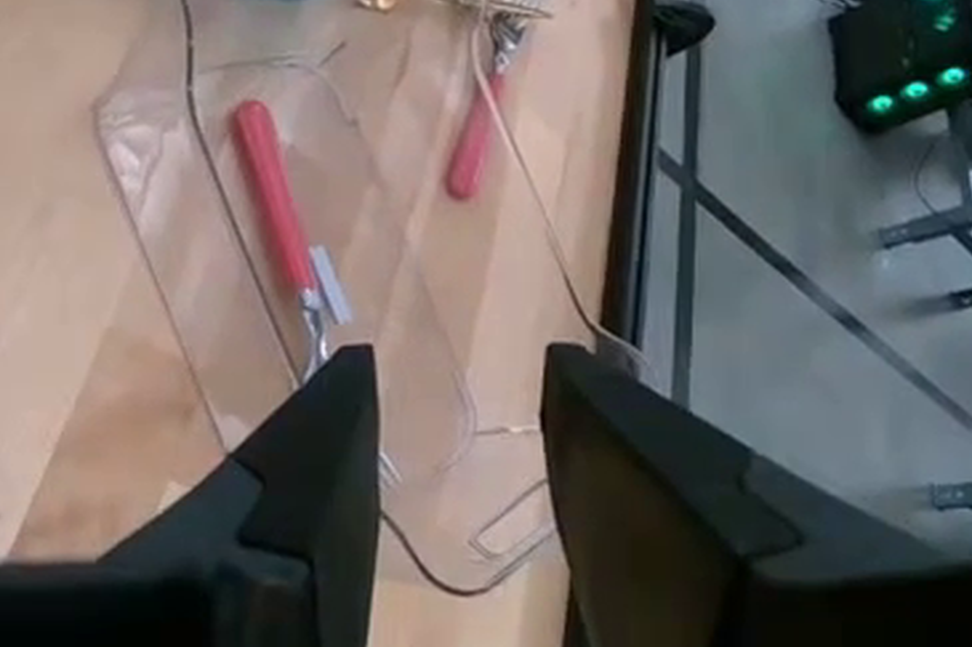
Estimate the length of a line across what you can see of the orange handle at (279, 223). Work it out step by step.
Real size ~ 9.7 cm
Edge pixels: (247, 101), (297, 292)
Size in pixels = sqrt((297 - 247)**2 + (292 - 101)**2) = 197 px
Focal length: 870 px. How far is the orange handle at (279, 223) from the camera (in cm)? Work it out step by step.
Depth = focal length * real size / size in pixels = 870 * 9.7 / 197 = 42.8 cm
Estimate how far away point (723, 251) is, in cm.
246.8
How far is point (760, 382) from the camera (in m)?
2.39
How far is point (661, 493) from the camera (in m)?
0.07
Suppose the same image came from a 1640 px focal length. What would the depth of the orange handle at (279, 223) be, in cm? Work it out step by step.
Depth = focal length * real size / size in pixels = 1640 * 9.7 / 197 = 80.8 cm
